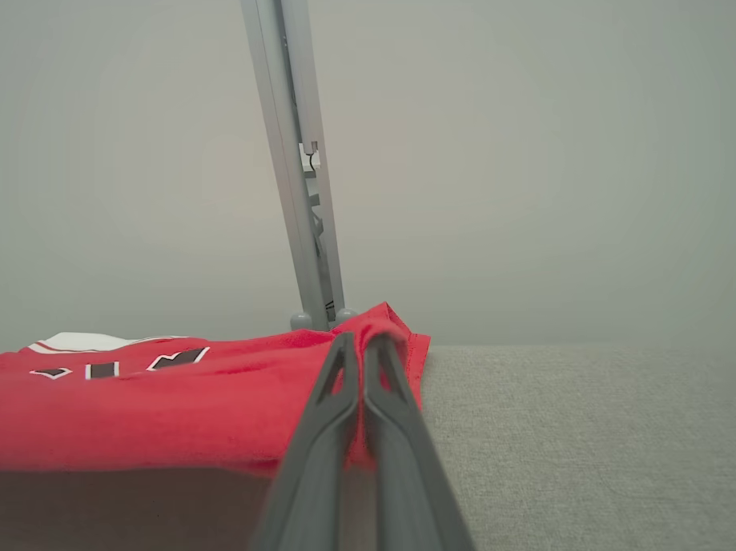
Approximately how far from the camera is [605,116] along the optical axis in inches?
18.25

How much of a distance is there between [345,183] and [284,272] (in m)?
0.165

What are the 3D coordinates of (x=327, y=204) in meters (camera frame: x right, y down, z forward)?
(-0.058, -0.099, 0.563)

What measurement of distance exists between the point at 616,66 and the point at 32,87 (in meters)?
0.730

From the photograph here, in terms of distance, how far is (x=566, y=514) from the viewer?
0.182m

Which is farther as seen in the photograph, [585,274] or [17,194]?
[17,194]

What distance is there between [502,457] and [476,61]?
42.2cm

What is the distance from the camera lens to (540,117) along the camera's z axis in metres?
0.475

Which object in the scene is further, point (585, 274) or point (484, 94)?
point (585, 274)

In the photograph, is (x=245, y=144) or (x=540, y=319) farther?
(x=540, y=319)

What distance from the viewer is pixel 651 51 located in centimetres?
43.2

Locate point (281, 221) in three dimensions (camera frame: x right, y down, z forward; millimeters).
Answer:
(-125, -76, 573)

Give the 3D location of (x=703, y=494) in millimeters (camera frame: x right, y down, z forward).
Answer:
(166, 108, 186)

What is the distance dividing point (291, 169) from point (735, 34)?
506 mm

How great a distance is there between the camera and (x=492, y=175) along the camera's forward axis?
0.511m

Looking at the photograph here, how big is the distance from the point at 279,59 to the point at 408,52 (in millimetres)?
154

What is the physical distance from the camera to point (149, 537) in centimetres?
18.1

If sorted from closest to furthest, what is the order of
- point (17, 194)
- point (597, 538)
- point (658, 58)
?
1. point (597, 538)
2. point (658, 58)
3. point (17, 194)

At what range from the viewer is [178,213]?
0.583 m

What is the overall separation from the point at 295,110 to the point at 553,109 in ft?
1.004

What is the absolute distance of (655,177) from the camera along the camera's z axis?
48.2 centimetres

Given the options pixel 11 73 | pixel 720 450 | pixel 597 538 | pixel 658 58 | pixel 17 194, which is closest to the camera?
pixel 597 538

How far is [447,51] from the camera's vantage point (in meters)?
0.462
